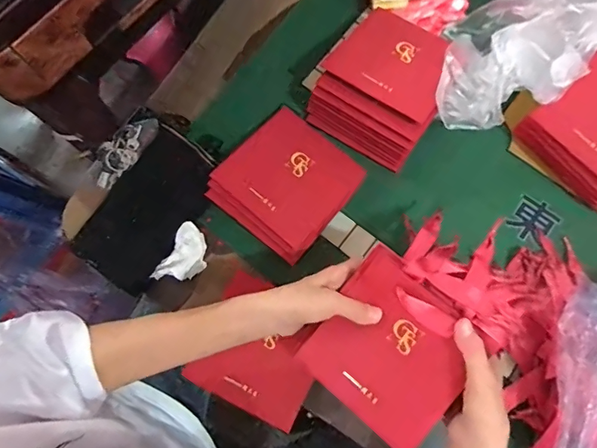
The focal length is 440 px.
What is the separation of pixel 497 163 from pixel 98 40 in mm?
530

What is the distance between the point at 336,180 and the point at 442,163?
8.11 inches

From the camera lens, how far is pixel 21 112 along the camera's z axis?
3.379 ft

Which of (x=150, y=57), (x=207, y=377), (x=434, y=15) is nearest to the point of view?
(x=207, y=377)

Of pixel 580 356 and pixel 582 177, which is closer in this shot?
pixel 580 356

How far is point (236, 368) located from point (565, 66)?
48.4 centimetres

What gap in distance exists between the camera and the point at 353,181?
1.830ft

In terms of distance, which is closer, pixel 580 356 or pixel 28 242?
pixel 580 356

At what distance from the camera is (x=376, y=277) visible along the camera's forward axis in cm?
43.9

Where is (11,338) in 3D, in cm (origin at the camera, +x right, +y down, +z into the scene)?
(-24.9, 9.9, 38.5)

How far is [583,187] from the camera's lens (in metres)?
0.539

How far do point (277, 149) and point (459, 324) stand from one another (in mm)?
292

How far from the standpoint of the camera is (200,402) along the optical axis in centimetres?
63.6

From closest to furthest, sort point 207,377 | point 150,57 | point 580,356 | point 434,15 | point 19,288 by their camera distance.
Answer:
point 580,356
point 207,377
point 434,15
point 19,288
point 150,57

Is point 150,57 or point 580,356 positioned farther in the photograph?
point 150,57

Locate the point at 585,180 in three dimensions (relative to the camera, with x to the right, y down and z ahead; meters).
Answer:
(0.344, -0.052, 0.531)

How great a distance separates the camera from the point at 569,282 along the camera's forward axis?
0.511m

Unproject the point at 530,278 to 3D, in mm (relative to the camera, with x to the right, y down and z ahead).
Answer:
(272, 64, 521)

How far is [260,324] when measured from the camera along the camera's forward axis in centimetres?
43.5

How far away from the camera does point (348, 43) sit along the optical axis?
1.785 feet

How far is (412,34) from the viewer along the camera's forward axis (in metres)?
0.557

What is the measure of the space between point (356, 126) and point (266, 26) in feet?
0.698

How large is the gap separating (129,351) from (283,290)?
157 mm
